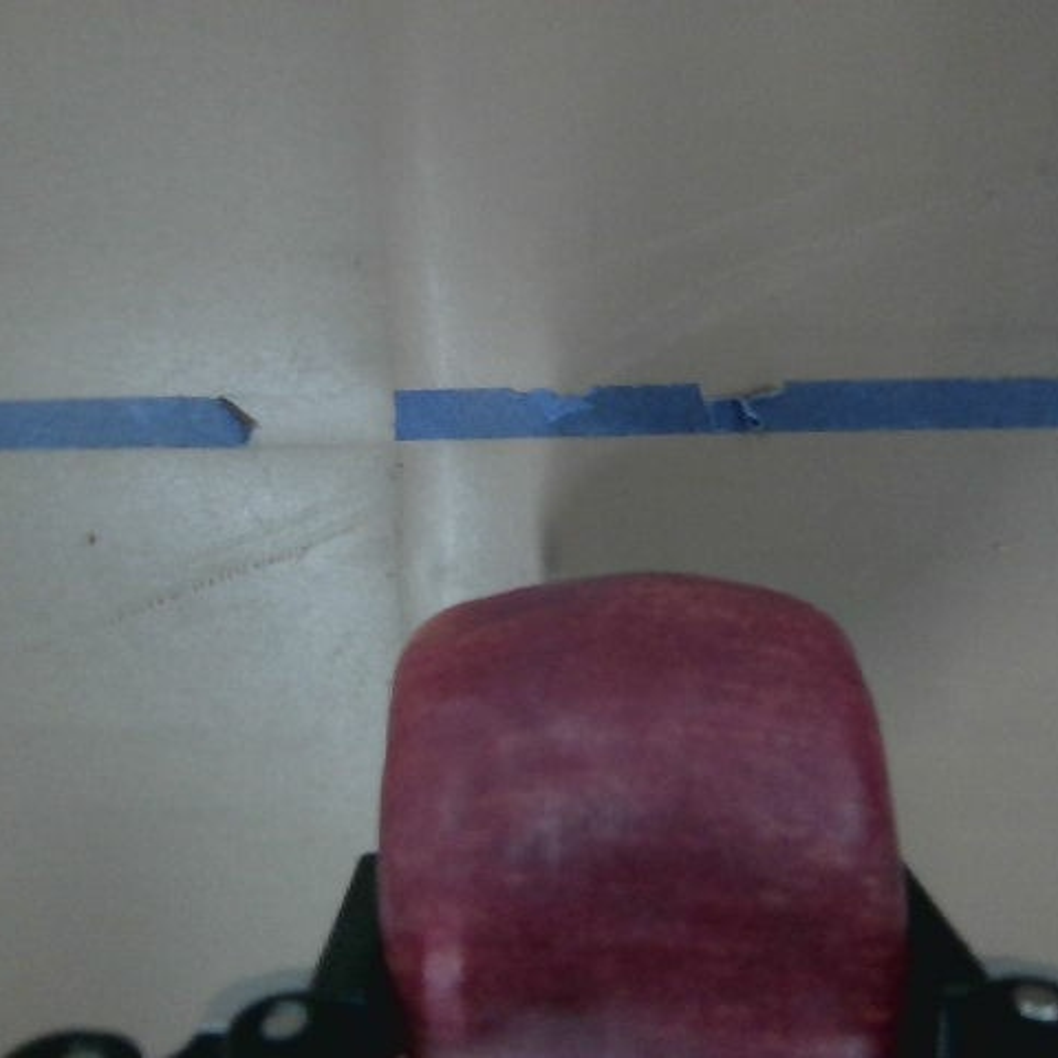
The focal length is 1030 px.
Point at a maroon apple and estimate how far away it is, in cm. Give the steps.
Position in the image: (640, 860)
Endpoints: (382, 816), (889, 816)
Size in the image = 889 − 382 = 507 px
Actual size ≈ 6.5 cm
Distance from the camera = focal length × actual size / size in the image = 1030 × 6.5 / 507 = 13.2 cm
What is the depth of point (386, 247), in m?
0.188
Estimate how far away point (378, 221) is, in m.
0.186
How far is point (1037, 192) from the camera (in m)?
0.181
